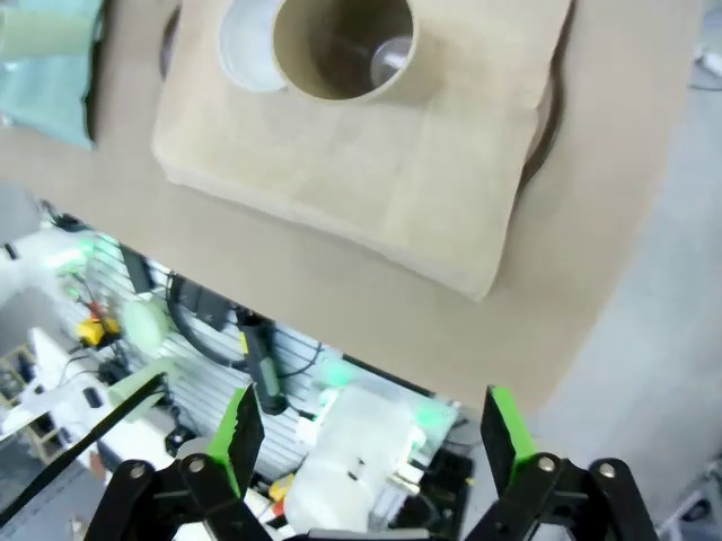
How far back from the lens is the tan-brown cup at <344, 44>?
28.8 centimetres
Say which is more distant from the camera: pixel <661, 391> or pixel <131, 68>.
pixel <661, 391>
Length of the straight line joining the tan-brown cup at <344, 44> and pixel <95, 87>?
42.5 centimetres
Which has the larger depth value, pixel <574, 124> or pixel <95, 87>?
pixel <95, 87>
